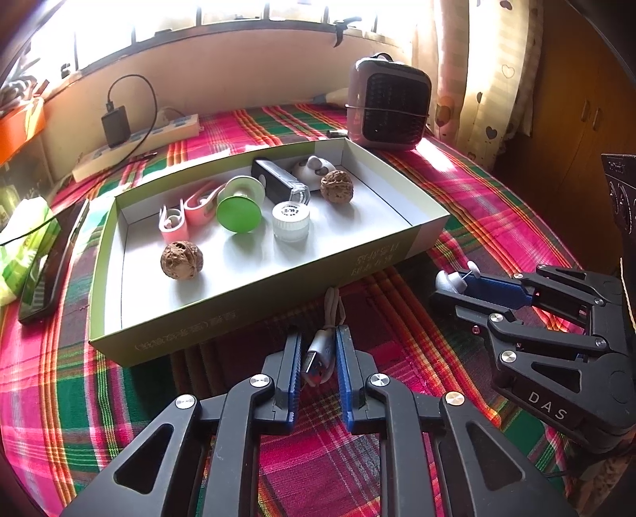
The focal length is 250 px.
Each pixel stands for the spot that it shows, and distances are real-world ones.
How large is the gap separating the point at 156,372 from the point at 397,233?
163 mm

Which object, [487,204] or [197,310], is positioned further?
[487,204]

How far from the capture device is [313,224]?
19.2 cm

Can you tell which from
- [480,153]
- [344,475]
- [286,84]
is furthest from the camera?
[480,153]

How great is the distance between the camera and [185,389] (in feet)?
0.35

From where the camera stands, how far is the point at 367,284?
6.29 inches

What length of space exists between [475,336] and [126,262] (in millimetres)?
264

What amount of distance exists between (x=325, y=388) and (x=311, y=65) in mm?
596

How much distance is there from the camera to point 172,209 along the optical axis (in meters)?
0.17

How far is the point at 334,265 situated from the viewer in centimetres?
13.0

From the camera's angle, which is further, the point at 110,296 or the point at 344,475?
the point at 110,296

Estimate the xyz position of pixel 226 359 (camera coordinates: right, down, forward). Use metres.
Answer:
(-0.050, 0.049, 0.121)

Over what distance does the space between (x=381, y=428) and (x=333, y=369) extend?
5.1 centimetres

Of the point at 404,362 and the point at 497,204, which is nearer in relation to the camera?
the point at 404,362

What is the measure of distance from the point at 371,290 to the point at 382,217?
79 millimetres

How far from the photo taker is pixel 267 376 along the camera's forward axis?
79 mm

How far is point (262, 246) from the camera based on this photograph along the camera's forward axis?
0.17 meters

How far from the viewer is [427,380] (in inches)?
4.71

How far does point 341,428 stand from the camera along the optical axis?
102mm

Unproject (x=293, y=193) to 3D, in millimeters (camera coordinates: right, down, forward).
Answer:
(-19, -57, 177)

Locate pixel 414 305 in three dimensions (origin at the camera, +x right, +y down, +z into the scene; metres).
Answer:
(0.064, 0.023, 0.152)

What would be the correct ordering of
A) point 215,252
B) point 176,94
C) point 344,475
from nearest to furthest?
1. point 344,475
2. point 215,252
3. point 176,94

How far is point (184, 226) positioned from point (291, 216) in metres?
0.08
